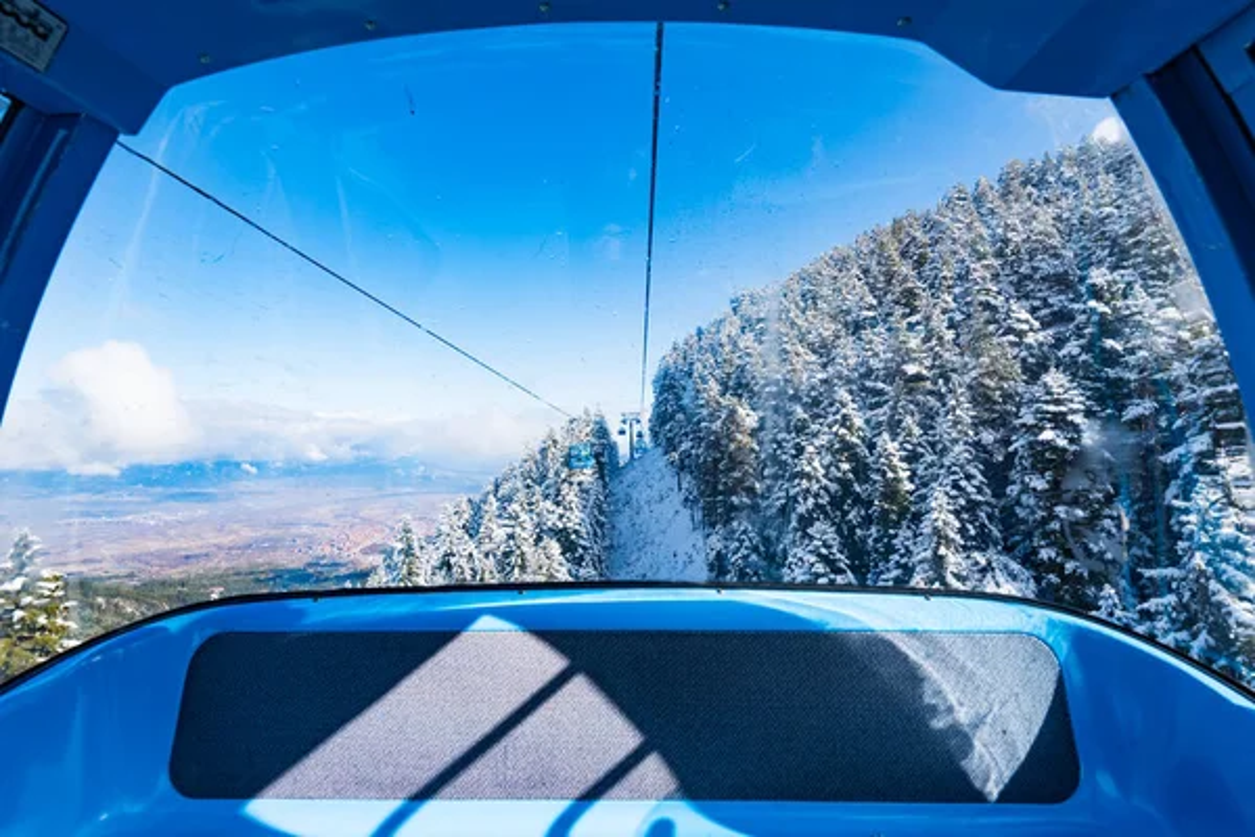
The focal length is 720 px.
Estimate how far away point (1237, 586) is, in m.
1.086
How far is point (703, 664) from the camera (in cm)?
100.0
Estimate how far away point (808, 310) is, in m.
1.479
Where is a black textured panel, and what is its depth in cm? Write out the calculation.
Pixel: (622, 714)
Endpoints: (183, 714), (1067, 714)
Span in the image = 1067 - 183 = 884 px
Actual span ≈ 122.0 cm
Distance from the camera = focal length · actual span / span in the image = 720 · 122.0 / 884 = 99.4 cm
